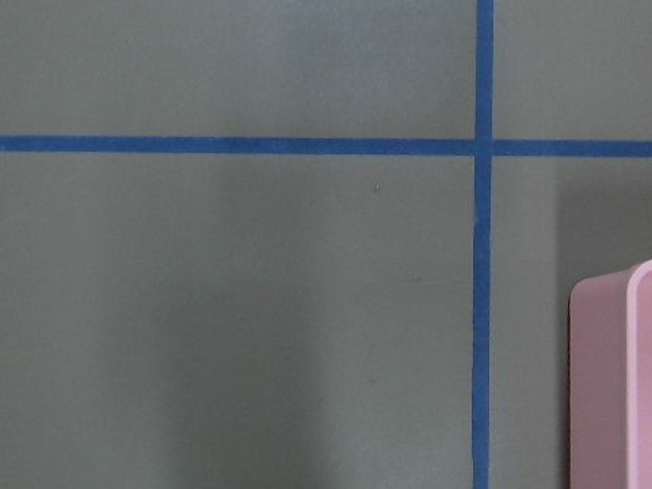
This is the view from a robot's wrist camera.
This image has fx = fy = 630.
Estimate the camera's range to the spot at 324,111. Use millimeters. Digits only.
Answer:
372
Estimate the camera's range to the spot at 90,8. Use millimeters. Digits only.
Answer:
384
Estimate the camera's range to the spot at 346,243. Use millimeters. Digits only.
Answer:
367
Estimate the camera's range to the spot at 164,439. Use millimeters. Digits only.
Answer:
368
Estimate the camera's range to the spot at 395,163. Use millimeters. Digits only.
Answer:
368
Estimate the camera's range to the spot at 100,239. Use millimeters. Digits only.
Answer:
376
